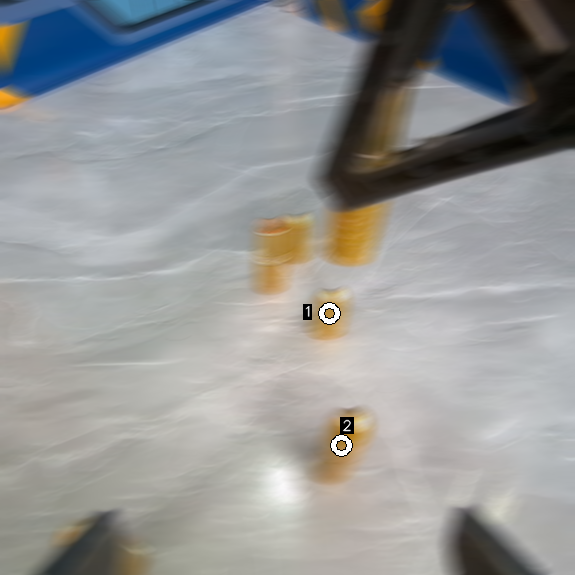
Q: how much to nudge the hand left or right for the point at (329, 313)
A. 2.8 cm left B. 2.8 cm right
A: B.
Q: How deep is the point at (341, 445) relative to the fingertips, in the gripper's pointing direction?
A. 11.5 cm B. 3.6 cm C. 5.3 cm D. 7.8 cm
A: D.
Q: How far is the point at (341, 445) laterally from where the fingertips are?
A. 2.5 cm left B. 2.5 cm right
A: B.
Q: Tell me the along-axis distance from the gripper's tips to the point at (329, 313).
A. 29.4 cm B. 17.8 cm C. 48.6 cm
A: B.
